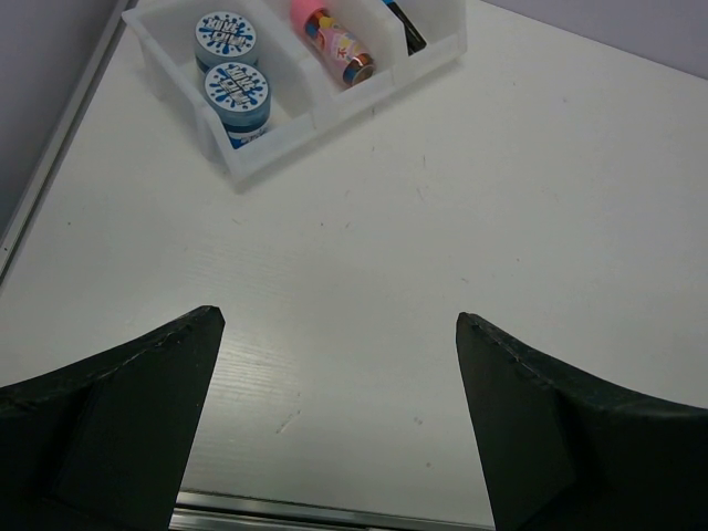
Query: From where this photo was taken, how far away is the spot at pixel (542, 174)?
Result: 560 millimetres
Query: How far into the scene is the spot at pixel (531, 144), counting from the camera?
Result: 573 millimetres
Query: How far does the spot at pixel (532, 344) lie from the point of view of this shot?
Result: 476 millimetres
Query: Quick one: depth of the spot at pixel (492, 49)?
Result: 616 millimetres
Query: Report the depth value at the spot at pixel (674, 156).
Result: 633 millimetres
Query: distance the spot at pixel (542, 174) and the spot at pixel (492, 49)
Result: 205 millimetres
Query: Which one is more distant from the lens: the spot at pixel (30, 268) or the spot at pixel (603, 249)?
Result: The spot at pixel (603, 249)
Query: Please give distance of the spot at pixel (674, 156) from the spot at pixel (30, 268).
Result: 817 millimetres
